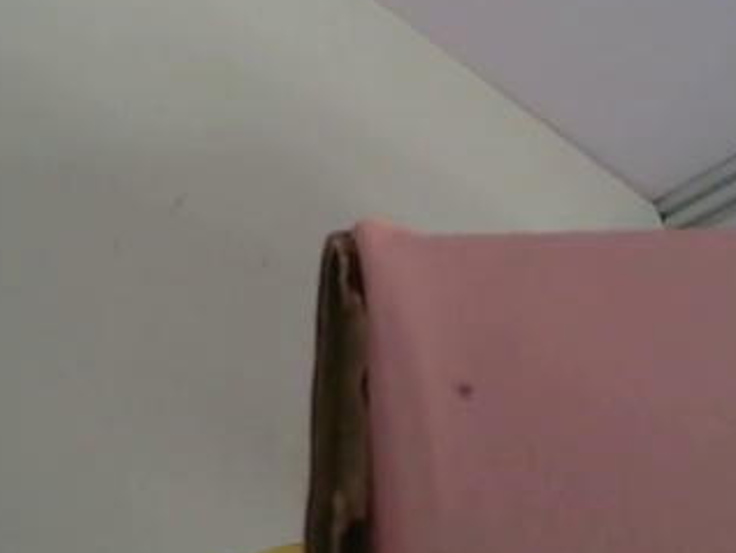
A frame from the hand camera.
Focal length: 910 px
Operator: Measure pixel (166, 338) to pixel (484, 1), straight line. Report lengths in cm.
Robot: 37.8
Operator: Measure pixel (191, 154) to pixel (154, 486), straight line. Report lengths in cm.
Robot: 13.4
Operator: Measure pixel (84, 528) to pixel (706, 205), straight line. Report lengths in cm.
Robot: 70.2
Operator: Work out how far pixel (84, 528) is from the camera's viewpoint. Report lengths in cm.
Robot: 22.7
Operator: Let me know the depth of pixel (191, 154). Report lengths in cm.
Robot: 33.5
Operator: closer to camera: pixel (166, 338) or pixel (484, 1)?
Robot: pixel (166, 338)
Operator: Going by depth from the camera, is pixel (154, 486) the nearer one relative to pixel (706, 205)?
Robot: Yes.
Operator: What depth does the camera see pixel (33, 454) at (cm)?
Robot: 22.5
